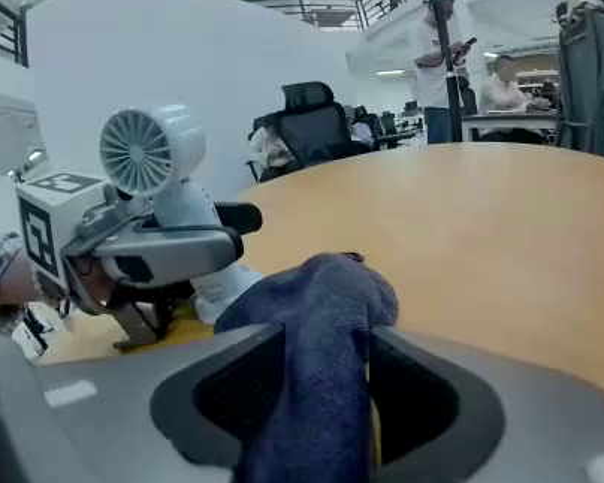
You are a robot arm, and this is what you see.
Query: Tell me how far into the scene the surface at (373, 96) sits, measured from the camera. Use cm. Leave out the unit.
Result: 469.7
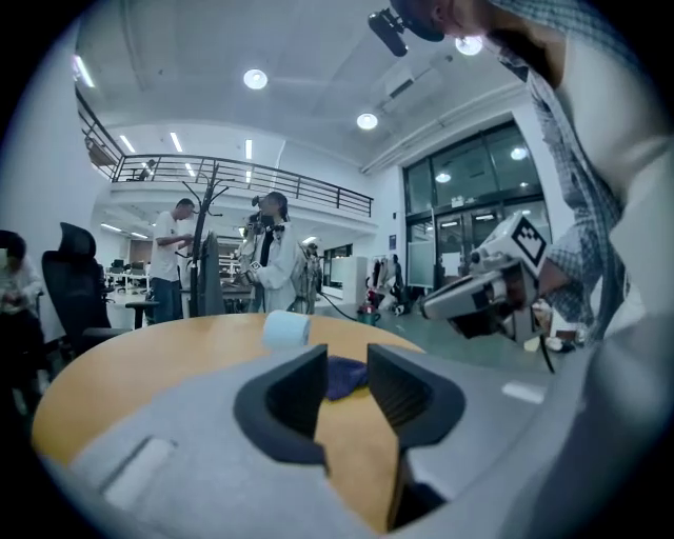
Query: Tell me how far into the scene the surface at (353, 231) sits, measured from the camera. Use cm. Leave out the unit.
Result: 475.8
